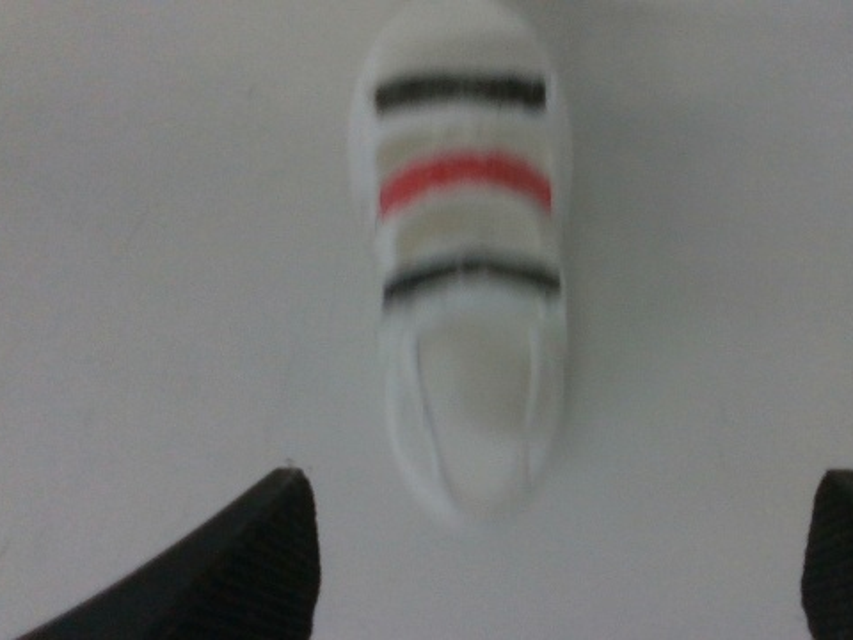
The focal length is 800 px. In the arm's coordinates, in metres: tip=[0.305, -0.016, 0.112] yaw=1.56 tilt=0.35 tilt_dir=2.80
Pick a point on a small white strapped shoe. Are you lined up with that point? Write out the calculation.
Small white strapped shoe: at (464, 267)
Going straight down, the gripper lands at: (508, 459)
Gap right in the image ≈ -0.010 m
Gap up in the image ≈ 0.044 m
Image right, in the arm's axes = (cos(yaw), sin(yaw)) = (cos(1.56), sin(1.56)) = (0.011, 1.000)
Image up, in the arm's axes = (-sin(yaw), cos(yaw)) = (-1.000, 0.011)
Move = gap right * image right + gap up * image up = -0.010 * (0.011, 1.000) + 0.044 * (-1.000, 0.011) = (-0.044, -0.010) m
Target = tip + move = (0.305, -0.016) + (-0.044, -0.010) = (0.261, -0.026) m
Length of the move = sqrt((-0.044)^2 + (-0.010)^2) = 0.045 m
Lined up (within 0.02 m)? 0.045 >= 0.02, so no
